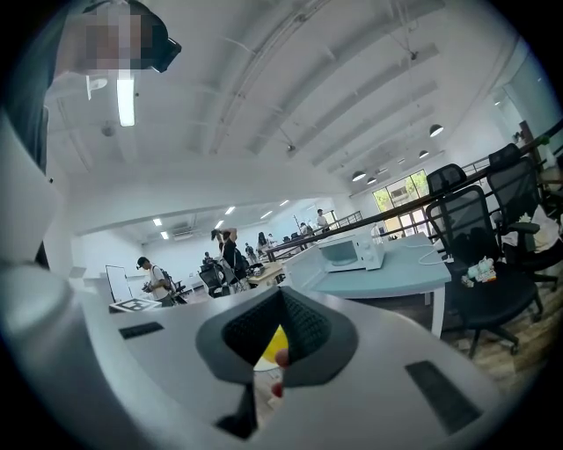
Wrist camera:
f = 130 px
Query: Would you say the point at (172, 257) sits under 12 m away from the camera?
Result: Yes
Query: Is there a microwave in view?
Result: Yes
